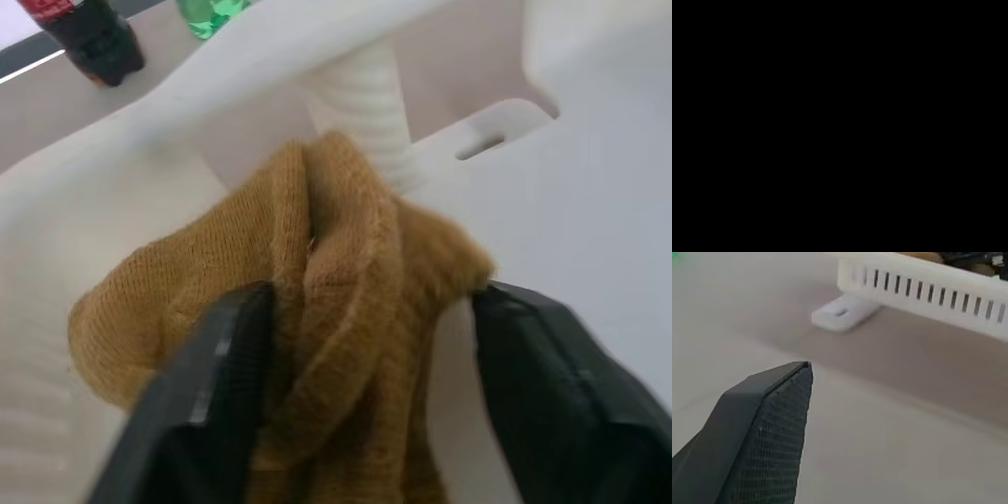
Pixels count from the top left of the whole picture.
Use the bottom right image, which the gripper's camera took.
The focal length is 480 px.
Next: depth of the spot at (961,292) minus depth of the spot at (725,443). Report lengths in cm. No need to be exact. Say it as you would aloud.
Twenty-six centimetres.
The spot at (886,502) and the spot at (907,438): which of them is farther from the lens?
The spot at (907,438).
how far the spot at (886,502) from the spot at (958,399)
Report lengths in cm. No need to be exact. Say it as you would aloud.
Thirteen centimetres.
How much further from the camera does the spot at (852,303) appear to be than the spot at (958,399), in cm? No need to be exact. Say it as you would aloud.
Thirteen centimetres.
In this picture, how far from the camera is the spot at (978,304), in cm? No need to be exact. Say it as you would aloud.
Thirty-three centimetres.
